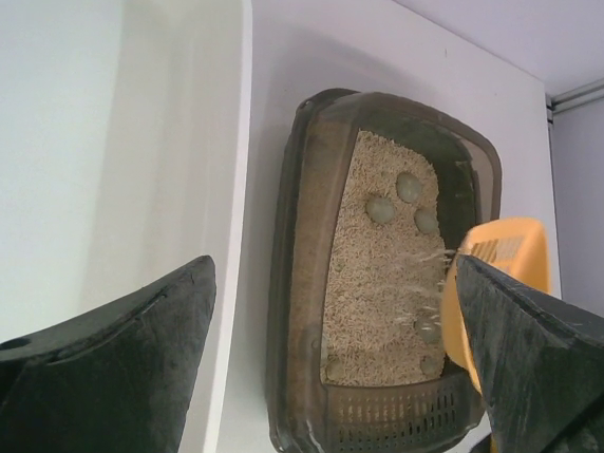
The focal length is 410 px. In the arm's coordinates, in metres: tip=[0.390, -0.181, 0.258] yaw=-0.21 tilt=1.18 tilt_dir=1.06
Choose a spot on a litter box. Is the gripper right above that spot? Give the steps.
Litter box: pixel (324, 426)
Going straight down, the gripper lands at: (169, 287)
Offset right in the image: about 0.106 m
Offset up in the image: about -0.108 m
Image right, in the arm's axes = (cos(yaw), sin(yaw)) = (cos(-0.21), sin(-0.21)) = (0.978, -0.208)
Image up, in the arm's axes = (-sin(yaw), cos(yaw)) = (0.208, 0.978)
Move = offset right * image right + offset up * image up = 0.106 * (0.978, -0.208) + (-0.108) * (0.208, 0.978) = (0.081, -0.128) m
Goal = tip + move = (0.390, -0.181) + (0.081, -0.128) = (0.471, -0.309) m
Length of the move = sqrt(0.081^2 + (-0.128)^2) = 0.151 m
Lined up (within 0.02 m)? 0.151 >= 0.02, so no
